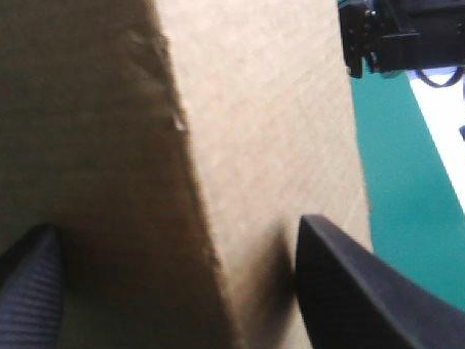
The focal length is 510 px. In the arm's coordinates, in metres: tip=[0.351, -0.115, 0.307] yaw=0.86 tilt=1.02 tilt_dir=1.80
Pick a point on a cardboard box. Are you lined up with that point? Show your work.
Cardboard box: pixel (104, 107)
Going straight down, the gripper lands at: (179, 256)
Offset right in the picture ≈ -0.033 m
Offset up in the picture ≈ 0.024 m
Picture right, in the arm's axes = (cos(yaw), sin(yaw)) = (cos(0.86), sin(0.86)) = (0.652, 0.758)
Picture up, in the arm's axes = (-sin(yaw), cos(yaw)) = (-0.758, 0.652)
Move = offset right × picture right + offset up × picture up = -0.033 × (0.652, 0.758) + 0.024 × (-0.758, 0.652) = (-0.040, -0.009) m
Goal = tip + move = (0.351, -0.115) + (-0.040, -0.009) = (0.311, -0.124) m
Distance to move = √((-0.040)² + (-0.009)²) = 0.041 m
Lined up (within 0.02 m)? 0.041 ≥ 0.02, so no
